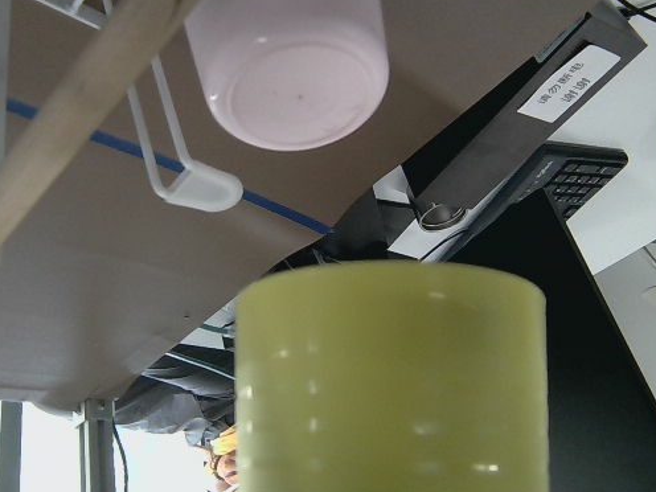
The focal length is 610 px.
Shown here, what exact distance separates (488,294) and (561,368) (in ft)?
1.25

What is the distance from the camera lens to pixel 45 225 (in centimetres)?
44.4

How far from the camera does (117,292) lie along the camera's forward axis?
1.775 feet

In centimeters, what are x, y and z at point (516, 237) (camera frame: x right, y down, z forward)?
(16.0, -0.7, 52.0)

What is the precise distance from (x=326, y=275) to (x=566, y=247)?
0.41 meters

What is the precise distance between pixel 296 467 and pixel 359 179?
0.39 meters

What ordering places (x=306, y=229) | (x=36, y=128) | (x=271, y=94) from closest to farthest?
(x=36, y=128) < (x=271, y=94) < (x=306, y=229)

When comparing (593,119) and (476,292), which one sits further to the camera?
(593,119)

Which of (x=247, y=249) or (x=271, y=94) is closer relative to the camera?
(x=271, y=94)

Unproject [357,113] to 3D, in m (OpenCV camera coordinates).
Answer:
(0.010, -0.043, 0.196)

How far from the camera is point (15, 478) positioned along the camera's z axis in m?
1.86

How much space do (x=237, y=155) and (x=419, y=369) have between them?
0.34 m

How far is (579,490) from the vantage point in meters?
0.44

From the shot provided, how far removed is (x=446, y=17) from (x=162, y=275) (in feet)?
1.05

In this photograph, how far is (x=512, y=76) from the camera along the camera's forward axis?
0.51 meters

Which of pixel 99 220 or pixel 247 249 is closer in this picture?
pixel 99 220

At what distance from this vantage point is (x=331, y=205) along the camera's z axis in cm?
51.1

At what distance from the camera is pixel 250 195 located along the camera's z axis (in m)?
0.47

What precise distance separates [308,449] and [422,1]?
0.31 metres

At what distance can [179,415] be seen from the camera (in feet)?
5.14

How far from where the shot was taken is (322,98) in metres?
0.19

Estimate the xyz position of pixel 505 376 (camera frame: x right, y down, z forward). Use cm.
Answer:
(3.4, 2.5, 11.9)

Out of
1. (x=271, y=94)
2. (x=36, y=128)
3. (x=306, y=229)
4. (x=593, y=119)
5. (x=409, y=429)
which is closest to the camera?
(x=409, y=429)
